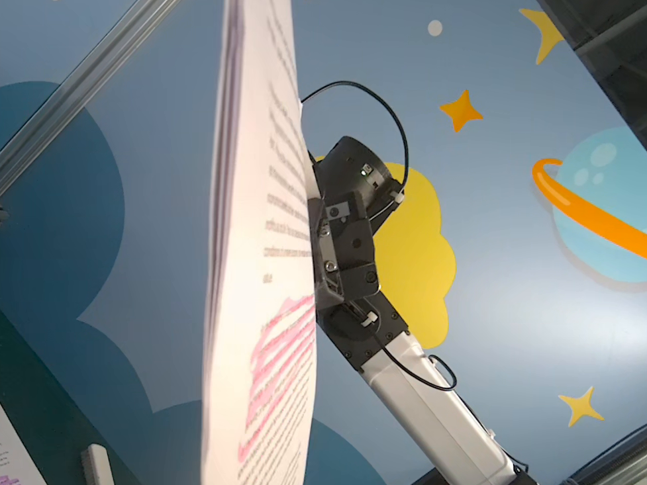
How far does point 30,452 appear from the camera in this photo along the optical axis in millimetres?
486

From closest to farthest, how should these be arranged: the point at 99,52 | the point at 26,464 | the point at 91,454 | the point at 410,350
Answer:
the point at 410,350 < the point at 26,464 < the point at 91,454 < the point at 99,52

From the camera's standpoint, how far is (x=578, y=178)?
32.49 inches

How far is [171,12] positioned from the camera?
2.371ft

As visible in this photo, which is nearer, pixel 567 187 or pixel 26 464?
pixel 26 464

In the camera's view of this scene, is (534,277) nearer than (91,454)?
No

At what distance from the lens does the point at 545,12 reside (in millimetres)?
816

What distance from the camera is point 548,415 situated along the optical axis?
2.698 ft

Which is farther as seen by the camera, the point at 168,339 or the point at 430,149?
the point at 430,149

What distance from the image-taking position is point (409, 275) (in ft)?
2.580

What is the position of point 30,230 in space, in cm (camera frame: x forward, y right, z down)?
(68.0, -50.4, -2.5)

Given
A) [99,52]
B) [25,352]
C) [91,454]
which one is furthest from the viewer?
[99,52]

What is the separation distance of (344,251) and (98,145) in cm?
57.0

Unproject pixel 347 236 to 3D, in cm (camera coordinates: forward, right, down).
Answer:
(32.0, 1.3, -0.2)

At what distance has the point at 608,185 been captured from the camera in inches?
32.74

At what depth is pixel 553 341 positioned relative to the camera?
2.699ft

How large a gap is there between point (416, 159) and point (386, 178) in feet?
1.313

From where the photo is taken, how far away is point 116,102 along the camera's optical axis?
708mm

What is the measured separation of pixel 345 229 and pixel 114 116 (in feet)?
1.841

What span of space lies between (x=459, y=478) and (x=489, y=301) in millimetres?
396

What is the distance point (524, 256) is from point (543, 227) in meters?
0.049

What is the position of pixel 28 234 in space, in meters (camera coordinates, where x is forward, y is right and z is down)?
(0.679, -0.507, -0.018)

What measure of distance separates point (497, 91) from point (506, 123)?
4.7 cm
